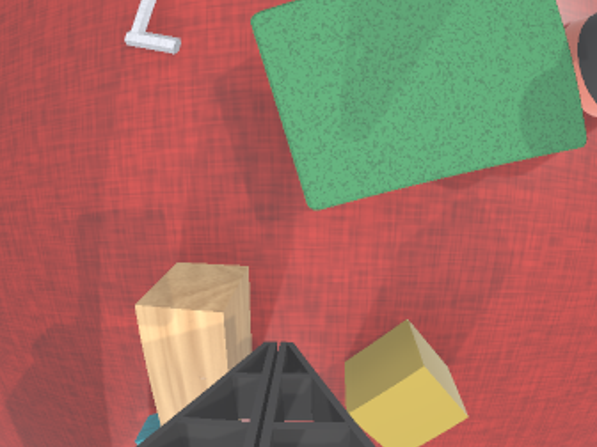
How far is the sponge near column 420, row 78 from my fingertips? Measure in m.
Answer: 0.08 metres.
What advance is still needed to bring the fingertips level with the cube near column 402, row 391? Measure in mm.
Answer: 34 millimetres.
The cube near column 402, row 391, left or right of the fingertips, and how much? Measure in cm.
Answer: 4 centimetres to the right.
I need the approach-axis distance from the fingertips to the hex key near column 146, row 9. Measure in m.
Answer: 0.07 metres.
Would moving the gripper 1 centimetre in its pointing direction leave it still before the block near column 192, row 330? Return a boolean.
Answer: True
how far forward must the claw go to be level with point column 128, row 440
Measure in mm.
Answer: 74 millimetres.
